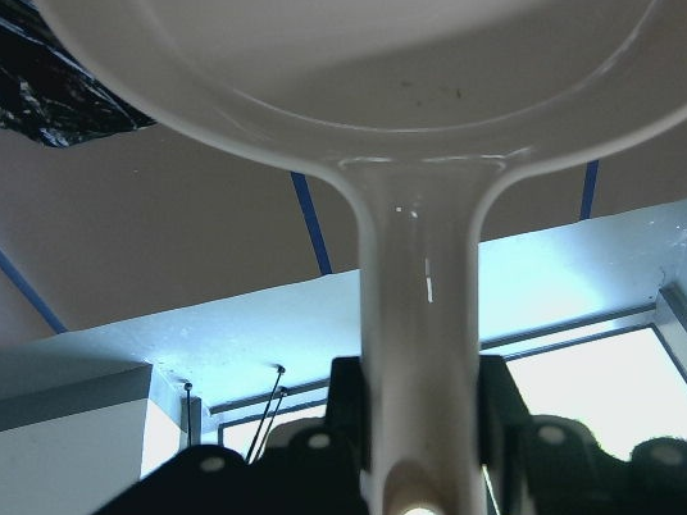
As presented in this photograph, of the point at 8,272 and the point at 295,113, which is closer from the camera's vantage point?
the point at 295,113

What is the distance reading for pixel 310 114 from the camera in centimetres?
21.1

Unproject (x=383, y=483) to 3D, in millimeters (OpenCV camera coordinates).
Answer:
(10, 55, 146)

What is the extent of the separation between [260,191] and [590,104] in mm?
306

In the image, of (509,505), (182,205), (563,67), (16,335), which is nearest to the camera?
(509,505)

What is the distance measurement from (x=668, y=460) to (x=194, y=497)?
3.09 inches

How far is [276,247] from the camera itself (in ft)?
1.67

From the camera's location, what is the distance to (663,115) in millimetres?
154

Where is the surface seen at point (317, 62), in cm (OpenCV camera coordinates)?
(-0.9, -6.9, 21.1)

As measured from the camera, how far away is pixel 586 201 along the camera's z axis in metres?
0.52

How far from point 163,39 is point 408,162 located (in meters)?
0.10

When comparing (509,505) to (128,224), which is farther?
(128,224)

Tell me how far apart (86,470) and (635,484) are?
167.1 cm

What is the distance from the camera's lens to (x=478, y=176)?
0.512ft

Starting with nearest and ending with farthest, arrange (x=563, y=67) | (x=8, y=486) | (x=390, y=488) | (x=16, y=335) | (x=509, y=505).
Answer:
(x=509, y=505) → (x=390, y=488) → (x=563, y=67) → (x=16, y=335) → (x=8, y=486)

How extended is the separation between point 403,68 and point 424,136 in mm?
26

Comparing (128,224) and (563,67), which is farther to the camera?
(128,224)

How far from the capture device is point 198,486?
100 millimetres

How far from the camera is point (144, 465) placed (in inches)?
60.56

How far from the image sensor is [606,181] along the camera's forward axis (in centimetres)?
50.9

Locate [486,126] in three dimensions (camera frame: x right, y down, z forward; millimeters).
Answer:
(50, -46, 208)

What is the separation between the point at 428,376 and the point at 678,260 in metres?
1.94

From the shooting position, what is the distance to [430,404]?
14.6 cm
